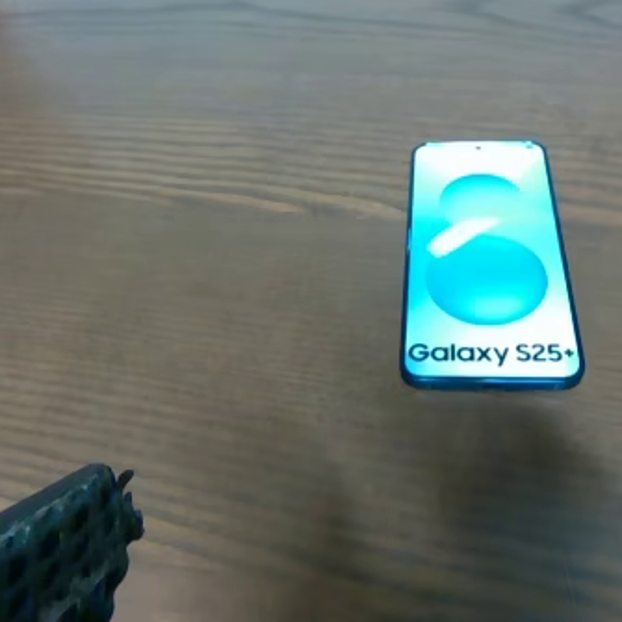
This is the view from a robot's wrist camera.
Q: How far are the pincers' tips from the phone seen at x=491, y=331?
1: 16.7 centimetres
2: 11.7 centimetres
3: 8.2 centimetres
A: 1
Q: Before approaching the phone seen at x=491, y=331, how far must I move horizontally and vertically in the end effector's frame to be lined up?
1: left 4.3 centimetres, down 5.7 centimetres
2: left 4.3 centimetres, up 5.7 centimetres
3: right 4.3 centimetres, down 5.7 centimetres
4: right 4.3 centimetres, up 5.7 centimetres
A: 3
